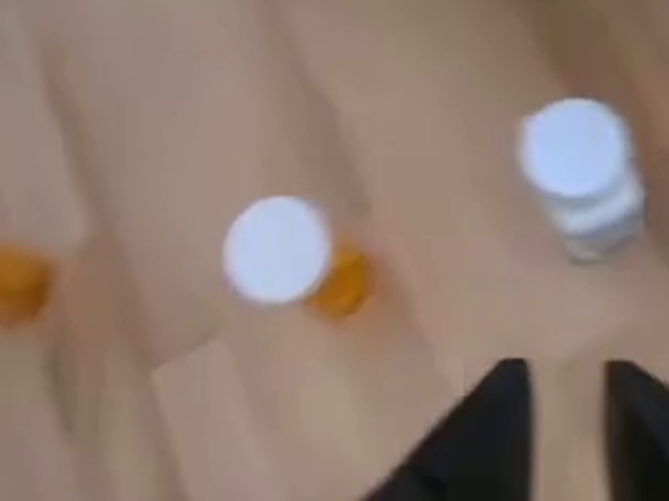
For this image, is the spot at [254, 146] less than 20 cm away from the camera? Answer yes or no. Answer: No
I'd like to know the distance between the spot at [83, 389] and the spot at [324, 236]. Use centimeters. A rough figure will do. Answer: approx 17 cm
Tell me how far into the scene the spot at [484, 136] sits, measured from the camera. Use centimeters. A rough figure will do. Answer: 39 cm.
